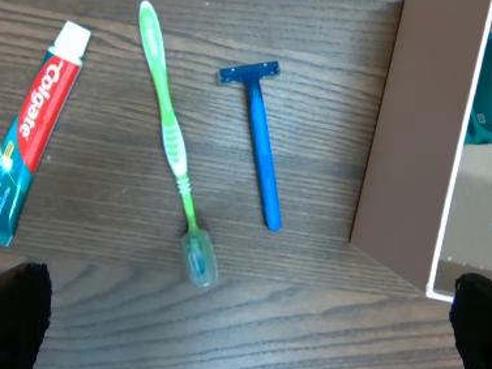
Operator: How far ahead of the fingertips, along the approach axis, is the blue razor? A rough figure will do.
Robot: 20 cm
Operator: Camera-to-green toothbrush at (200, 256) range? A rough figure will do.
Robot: 27 cm
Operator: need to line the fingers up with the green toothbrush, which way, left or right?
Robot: Left
